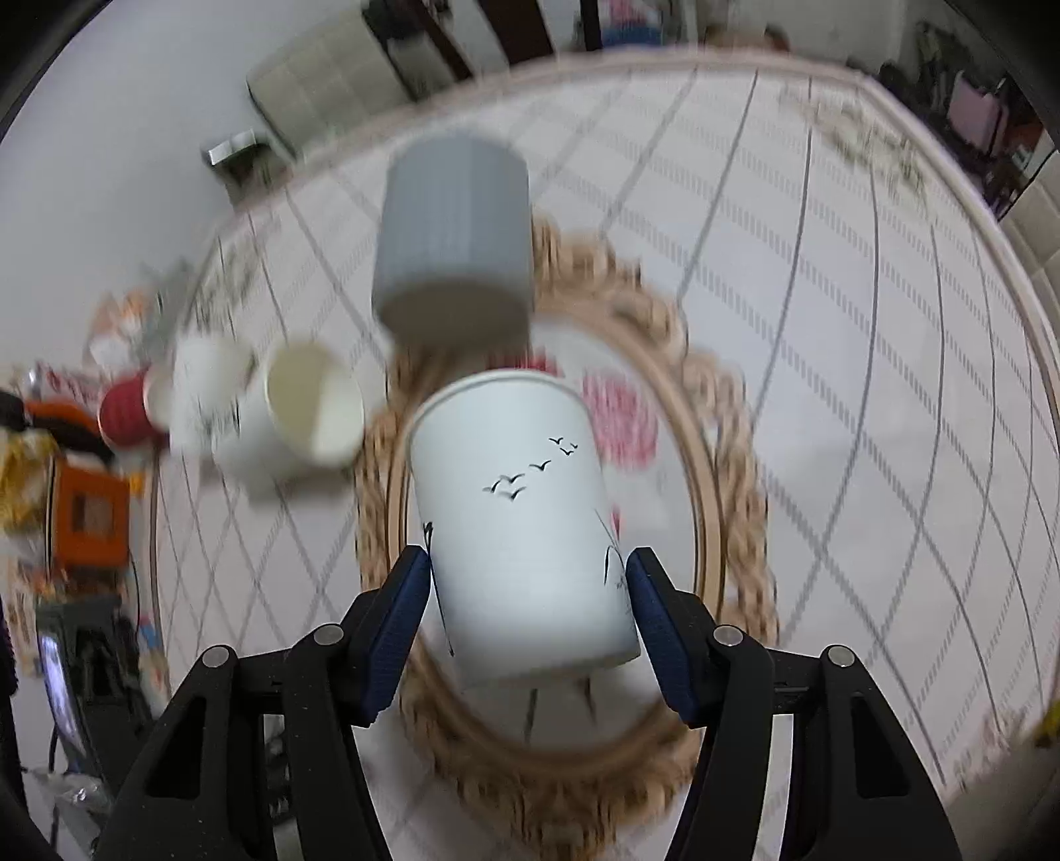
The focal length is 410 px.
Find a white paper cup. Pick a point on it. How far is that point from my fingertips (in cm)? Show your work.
Where the fingertips would meet: pixel (530, 562), depth ≈ 12.9 cm
White paper cup: pixel (517, 522), depth ≈ 10.5 cm
Ahead = object depth - fingertip depth = 10.5 - 12.9 = -2.4 cm
Right of the fingertips ≈ -0.3 cm
Down from the fingertips ≈ -1.8 cm
Total distance = √(ahead² + right² + down²) = √((-2.4)² + (-0.3)² + (-1.8)²) = 3.0 cm
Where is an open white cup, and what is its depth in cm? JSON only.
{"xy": [298, 411], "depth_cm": 20.0}
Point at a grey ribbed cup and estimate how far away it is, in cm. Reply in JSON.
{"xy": [458, 244], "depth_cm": 15.6}
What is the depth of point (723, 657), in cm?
6.6
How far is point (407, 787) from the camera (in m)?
0.173
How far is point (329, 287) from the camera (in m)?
0.275
